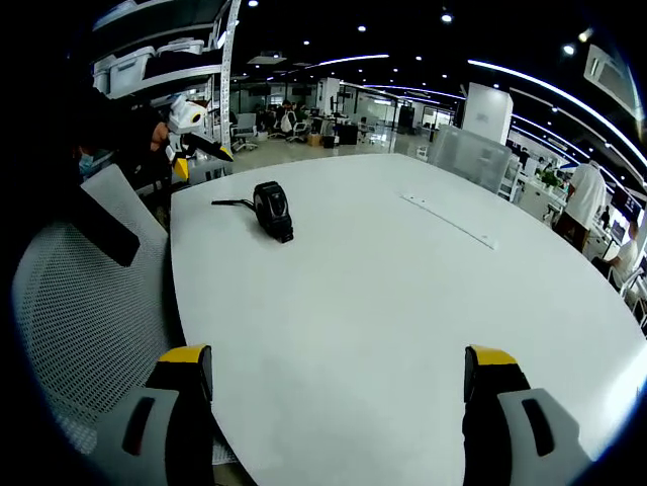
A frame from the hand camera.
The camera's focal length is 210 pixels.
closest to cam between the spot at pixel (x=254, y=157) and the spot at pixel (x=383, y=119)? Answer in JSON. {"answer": "spot at pixel (x=254, y=157)"}
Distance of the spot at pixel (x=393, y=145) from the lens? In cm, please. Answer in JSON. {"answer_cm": 478.4}
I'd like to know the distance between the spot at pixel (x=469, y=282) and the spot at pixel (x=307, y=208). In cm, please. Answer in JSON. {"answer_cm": 37.2}
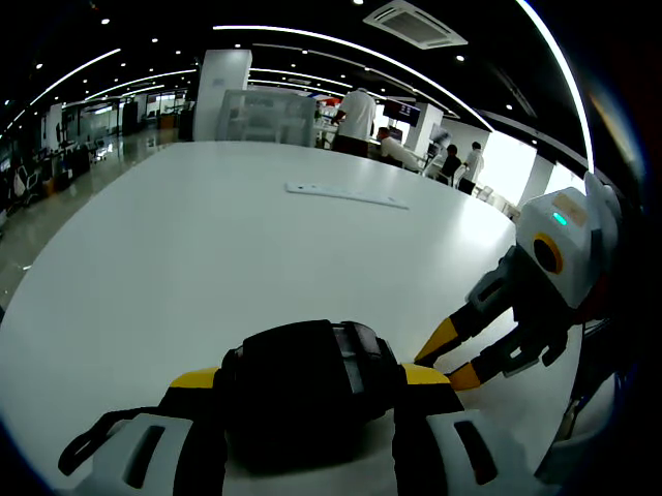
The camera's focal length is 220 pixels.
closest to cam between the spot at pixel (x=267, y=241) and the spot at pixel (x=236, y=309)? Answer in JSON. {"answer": "spot at pixel (x=236, y=309)"}
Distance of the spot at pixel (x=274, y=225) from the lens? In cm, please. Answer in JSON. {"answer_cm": 29.1}
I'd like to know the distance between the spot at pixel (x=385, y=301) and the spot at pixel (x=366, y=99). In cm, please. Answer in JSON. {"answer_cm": 298.9}
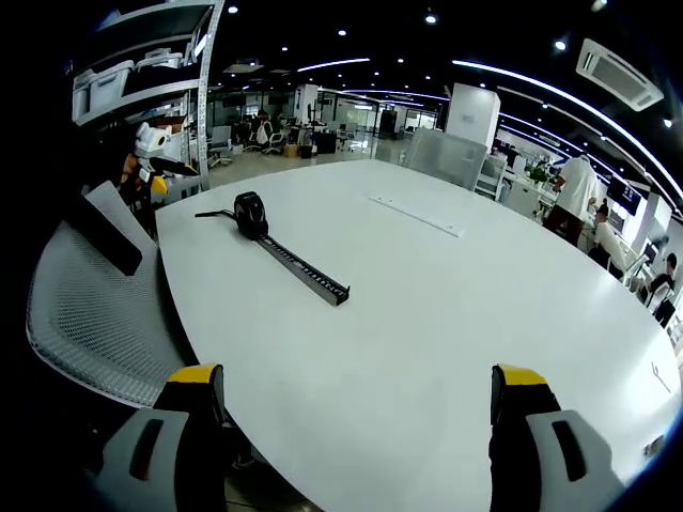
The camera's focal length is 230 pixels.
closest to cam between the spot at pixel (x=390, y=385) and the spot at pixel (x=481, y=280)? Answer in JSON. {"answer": "spot at pixel (x=390, y=385)"}
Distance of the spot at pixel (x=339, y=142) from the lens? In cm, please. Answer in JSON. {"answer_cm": 528.2}
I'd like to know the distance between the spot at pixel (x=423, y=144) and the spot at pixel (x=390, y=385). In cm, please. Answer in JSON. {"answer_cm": 133.4}
